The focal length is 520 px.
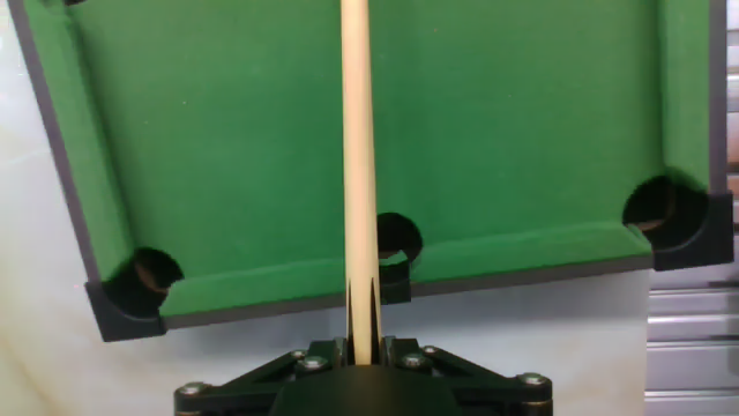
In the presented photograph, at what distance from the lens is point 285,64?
0.920 ft

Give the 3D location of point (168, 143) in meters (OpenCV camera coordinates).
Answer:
(-0.115, -0.033, 0.294)

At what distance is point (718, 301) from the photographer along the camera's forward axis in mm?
375

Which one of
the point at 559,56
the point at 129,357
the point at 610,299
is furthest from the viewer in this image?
the point at 129,357

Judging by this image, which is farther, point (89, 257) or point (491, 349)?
point (491, 349)

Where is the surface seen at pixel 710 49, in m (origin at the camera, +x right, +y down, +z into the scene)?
(0.172, -0.078, 0.266)

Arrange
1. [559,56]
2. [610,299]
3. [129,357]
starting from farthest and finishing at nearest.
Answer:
1. [129,357]
2. [610,299]
3. [559,56]

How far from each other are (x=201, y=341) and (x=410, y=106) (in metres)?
0.24

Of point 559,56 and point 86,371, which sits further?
point 86,371

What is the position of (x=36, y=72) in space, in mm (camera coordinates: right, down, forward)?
(-176, -69, 274)

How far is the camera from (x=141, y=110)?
28.9 cm

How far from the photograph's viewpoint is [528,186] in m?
0.29

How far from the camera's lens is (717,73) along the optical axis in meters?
0.27

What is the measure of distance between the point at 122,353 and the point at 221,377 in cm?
7.7

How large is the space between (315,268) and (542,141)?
0.14 metres

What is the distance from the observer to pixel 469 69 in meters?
0.28

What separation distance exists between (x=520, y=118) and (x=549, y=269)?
3.34 inches

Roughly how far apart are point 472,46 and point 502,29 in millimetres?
18

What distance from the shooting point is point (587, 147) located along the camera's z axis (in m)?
0.29

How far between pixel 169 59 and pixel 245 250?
0.372ft

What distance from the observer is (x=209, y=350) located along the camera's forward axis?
397mm

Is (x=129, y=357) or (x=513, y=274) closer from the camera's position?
(x=513, y=274)

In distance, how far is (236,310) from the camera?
297 mm
